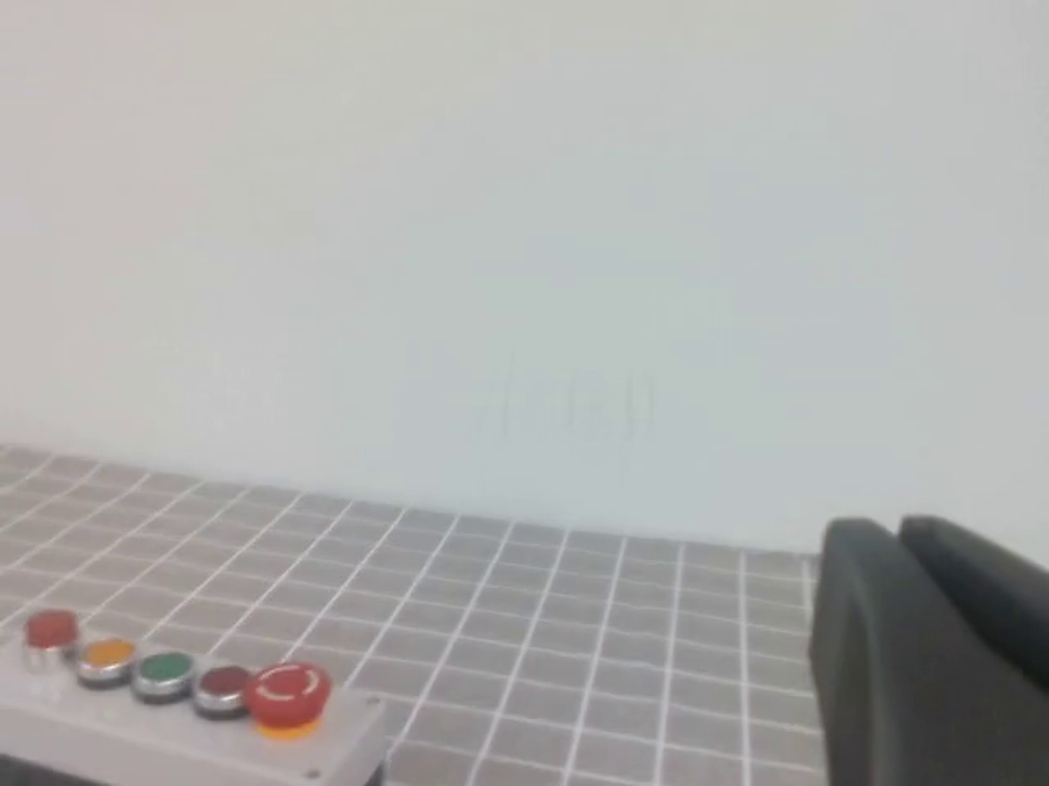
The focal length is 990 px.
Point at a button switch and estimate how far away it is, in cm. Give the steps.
Position in the image: (286, 696)
Edge pixels: (245, 701), (325, 701)
Size in pixels = 325 - 245 = 80 px
True size ≈ 3.6 cm
Depth = focal length * true size / size in pixels = 990 * 3.6 / 80 = 44.5 cm
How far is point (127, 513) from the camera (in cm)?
81.6
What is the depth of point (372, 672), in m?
0.61
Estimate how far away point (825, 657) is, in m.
0.11
